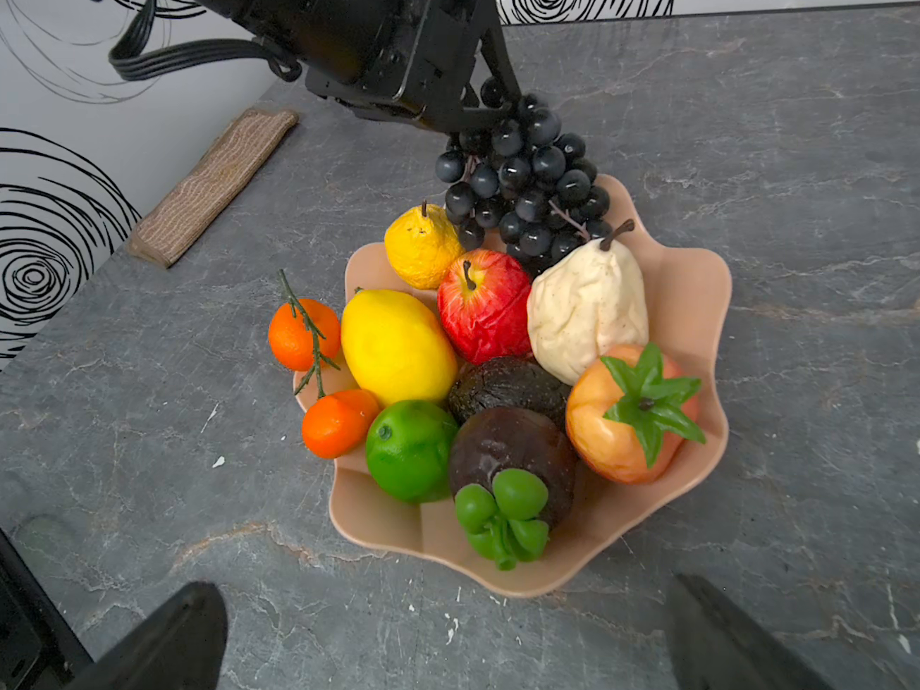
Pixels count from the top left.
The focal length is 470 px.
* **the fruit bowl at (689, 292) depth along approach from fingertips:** 17.8 centimetres.
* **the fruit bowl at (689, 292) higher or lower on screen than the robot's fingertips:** Higher.
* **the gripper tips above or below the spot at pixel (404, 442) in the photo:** Below.
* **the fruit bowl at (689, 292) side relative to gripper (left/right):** Right.
